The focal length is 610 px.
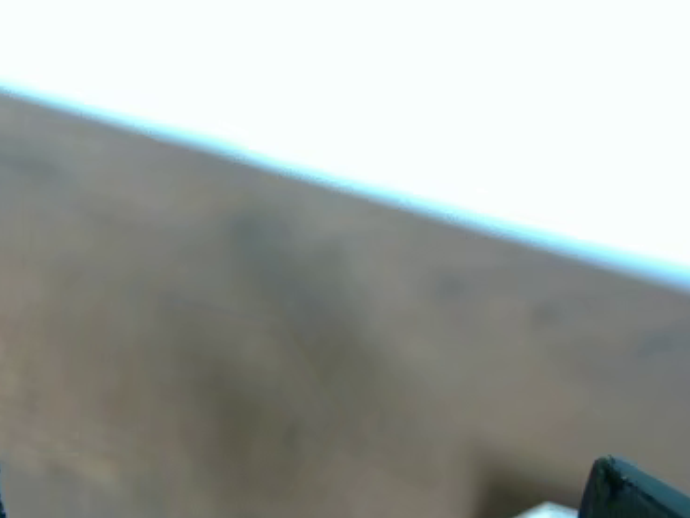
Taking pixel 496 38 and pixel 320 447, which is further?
pixel 496 38

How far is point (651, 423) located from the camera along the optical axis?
574mm

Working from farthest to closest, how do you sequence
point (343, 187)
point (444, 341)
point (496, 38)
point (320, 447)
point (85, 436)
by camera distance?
point (343, 187)
point (444, 341)
point (496, 38)
point (320, 447)
point (85, 436)

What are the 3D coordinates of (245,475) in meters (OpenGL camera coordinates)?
(-0.074, -0.160, -0.439)

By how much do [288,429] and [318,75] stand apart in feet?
1.016

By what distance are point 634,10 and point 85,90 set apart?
495 mm

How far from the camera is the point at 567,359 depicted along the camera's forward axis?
0.593 meters

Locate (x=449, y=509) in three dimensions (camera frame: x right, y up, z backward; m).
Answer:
(0.079, -0.192, -0.468)

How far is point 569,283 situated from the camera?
2.163 feet

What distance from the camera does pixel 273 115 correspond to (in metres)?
0.592

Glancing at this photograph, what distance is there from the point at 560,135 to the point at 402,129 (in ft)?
0.452

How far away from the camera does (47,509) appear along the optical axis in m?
0.386

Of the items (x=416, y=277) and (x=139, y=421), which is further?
(x=416, y=277)

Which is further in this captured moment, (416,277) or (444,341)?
(416,277)

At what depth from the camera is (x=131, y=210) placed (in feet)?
1.851

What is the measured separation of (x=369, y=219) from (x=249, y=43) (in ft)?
0.691

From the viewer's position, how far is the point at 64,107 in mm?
621

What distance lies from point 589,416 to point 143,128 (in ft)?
1.695

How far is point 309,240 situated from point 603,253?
0.307m

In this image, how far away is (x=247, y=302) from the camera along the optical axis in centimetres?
53.4

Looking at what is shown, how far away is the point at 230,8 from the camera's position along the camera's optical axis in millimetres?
517

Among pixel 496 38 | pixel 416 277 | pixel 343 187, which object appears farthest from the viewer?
pixel 343 187

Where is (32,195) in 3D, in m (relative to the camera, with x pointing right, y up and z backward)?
(-0.293, 0.060, -0.544)
